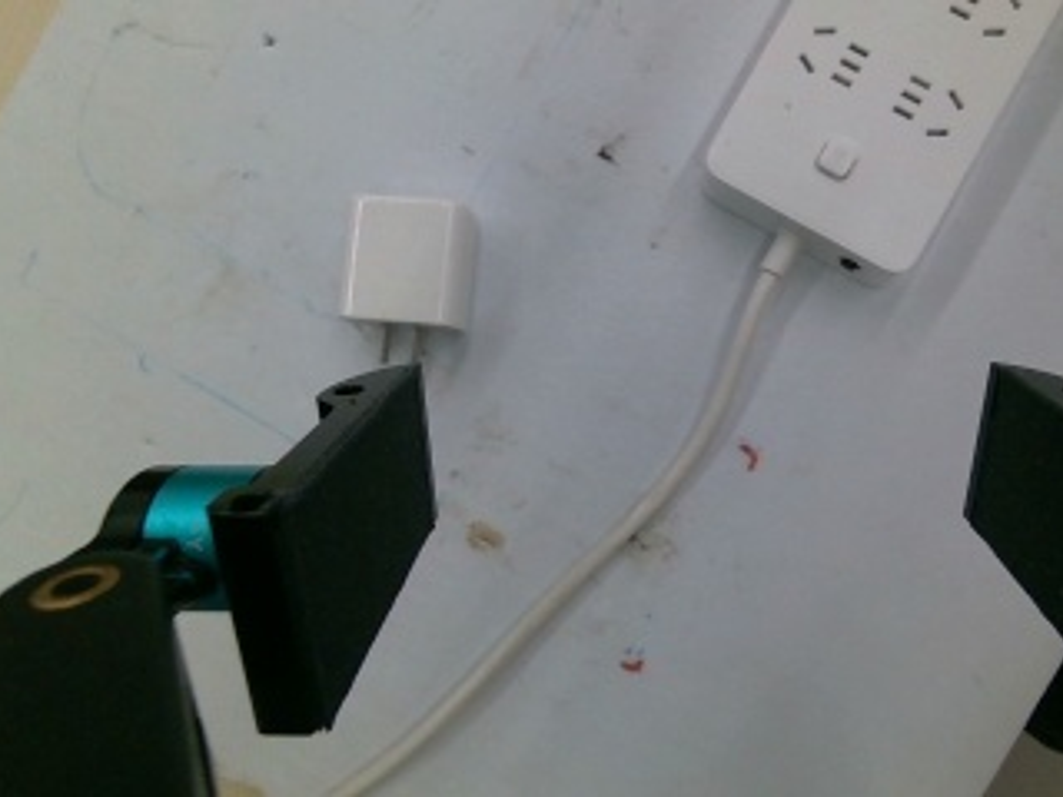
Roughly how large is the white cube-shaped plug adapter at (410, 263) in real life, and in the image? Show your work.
Real size ≈ 4.9 cm
Edge pixels: (404, 324), (417, 199)
Size in the image = sqrt((417 - 404)^2 + (324 - 199)^2) = 126 px
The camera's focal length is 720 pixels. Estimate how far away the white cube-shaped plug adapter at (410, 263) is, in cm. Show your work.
Distance from the camera = focal length * real size / size in the image = 720 * 4.9 / 126 = 28.0 cm
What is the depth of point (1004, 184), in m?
0.29
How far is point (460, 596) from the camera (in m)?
0.29
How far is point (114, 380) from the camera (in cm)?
30.7
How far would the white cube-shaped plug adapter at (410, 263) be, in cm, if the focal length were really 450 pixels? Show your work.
Distance from the camera = focal length * real size / size in the image = 450 * 4.9 / 126 = 17.5 cm
